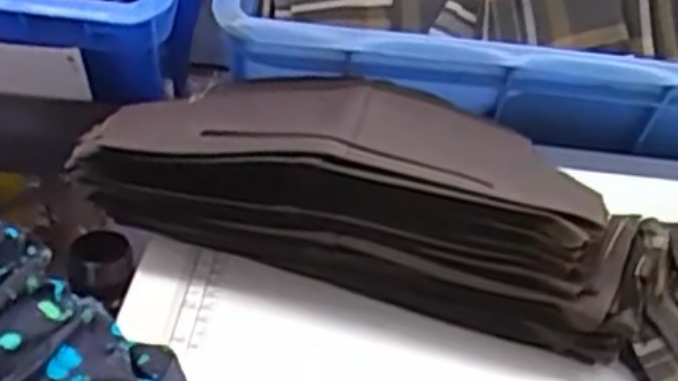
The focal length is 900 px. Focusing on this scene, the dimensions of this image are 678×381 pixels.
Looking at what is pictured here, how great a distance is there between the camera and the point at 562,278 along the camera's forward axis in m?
0.440

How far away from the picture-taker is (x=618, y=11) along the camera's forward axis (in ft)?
2.192

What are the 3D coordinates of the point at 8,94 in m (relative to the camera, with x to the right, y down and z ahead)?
(-0.232, -0.067, 0.645)

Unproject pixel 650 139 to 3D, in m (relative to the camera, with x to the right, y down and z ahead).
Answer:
(0.229, -0.038, 0.655)

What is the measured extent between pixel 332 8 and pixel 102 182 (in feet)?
0.911

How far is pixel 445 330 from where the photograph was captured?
0.473 meters

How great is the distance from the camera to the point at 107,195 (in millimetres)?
472

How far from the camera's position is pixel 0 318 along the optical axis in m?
0.326

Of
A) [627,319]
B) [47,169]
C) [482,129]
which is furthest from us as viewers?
[47,169]

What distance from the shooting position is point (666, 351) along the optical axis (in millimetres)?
446

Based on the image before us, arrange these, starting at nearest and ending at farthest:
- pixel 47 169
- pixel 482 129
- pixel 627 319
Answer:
pixel 627 319 → pixel 482 129 → pixel 47 169

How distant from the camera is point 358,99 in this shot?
57.8cm

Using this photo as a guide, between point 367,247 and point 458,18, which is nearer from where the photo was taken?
point 367,247

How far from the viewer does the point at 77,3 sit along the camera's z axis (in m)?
0.591

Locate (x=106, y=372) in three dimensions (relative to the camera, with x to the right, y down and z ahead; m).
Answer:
(-0.082, 0.064, 0.320)

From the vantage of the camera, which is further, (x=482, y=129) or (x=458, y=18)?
(x=458, y=18)

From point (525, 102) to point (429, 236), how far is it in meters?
0.228

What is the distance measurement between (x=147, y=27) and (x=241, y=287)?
21.0 centimetres

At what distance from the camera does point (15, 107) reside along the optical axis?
650 millimetres

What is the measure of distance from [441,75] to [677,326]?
247mm

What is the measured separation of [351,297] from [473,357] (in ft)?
0.243

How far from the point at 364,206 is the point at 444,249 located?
0.045m
